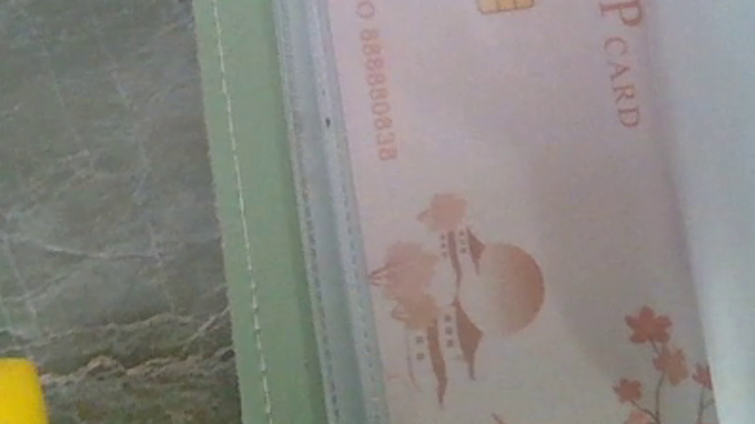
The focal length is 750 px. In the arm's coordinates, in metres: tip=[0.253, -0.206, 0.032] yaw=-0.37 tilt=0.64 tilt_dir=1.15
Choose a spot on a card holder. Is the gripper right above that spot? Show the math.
Card holder: at (518, 383)
Spot straight below the gripper: (405, 361)
Gap right in the picture ~ 0.015 m
Gap up in the picture ~ -0.004 m
Picture right, in the arm's axes = (cos(yaw), sin(yaw)) = (cos(-0.37), sin(-0.37)) = (0.932, -0.362)
Picture up, in the arm's axes = (-sin(yaw), cos(yaw)) = (0.362, 0.932)
Move = gap right * picture right + gap up * picture up = 0.015 * (0.932, -0.362) + (-0.004) * (0.362, 0.932) = (0.013, -0.009) m
New position = tip + move = (0.253, -0.206) + (0.013, -0.009) = (0.266, -0.215) m
Distance to move = sqrt(0.013**2 + (-0.009)**2) = 0.016 m
Lined up (within 0.02 m)? 0.016 < 0.02, so yes
